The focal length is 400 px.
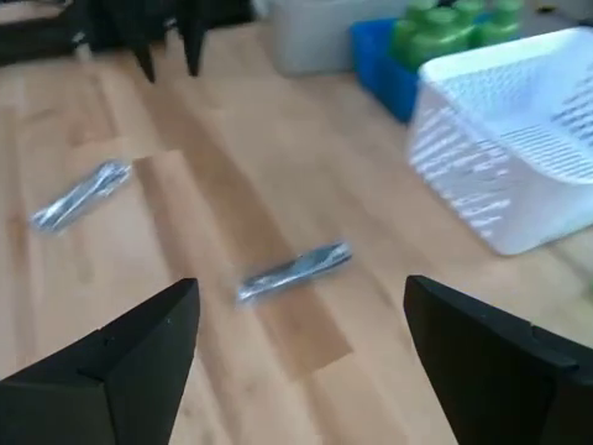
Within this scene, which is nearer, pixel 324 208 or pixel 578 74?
pixel 324 208

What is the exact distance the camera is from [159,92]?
419mm

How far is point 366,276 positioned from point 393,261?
2.5 cm

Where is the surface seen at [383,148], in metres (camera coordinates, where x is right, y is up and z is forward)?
(0.081, 0.069, 0.381)

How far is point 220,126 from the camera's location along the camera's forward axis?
1.271 feet

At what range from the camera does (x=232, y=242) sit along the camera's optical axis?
0.296 metres

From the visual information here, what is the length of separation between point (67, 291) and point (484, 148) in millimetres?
296

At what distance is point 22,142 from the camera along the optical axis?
35.1 centimetres

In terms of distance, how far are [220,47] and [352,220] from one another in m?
0.307

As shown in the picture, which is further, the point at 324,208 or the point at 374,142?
the point at 374,142

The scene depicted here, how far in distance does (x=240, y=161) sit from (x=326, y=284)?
0.469ft

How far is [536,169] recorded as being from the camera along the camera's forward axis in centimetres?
24.5

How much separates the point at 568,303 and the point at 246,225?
0.232 meters

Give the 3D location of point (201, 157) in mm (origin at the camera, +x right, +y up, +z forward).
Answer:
(-85, 58, 356)

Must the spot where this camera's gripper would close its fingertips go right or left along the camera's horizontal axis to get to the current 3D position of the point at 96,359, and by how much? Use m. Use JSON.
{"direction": "left", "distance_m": 0.034}

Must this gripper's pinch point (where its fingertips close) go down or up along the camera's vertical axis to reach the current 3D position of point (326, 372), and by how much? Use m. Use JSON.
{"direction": "down", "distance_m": 0.070}

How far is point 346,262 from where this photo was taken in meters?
0.292

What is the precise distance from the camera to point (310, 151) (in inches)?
14.63

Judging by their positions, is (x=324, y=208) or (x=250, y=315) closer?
(x=250, y=315)

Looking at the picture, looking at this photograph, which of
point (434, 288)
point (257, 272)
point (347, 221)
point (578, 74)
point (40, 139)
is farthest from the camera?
point (578, 74)

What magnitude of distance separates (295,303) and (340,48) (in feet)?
0.999

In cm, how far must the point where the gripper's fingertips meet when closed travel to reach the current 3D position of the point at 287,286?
16.4

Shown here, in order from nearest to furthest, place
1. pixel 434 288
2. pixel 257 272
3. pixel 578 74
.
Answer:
pixel 434 288 → pixel 257 272 → pixel 578 74

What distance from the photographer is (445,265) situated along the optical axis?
0.977 ft

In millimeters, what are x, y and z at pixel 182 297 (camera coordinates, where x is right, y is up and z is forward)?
(-26, -17, 88)

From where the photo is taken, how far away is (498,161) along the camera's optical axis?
26.9 centimetres

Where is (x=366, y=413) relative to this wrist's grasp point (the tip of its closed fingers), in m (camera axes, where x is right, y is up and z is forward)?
(0.036, -0.088, 0.116)
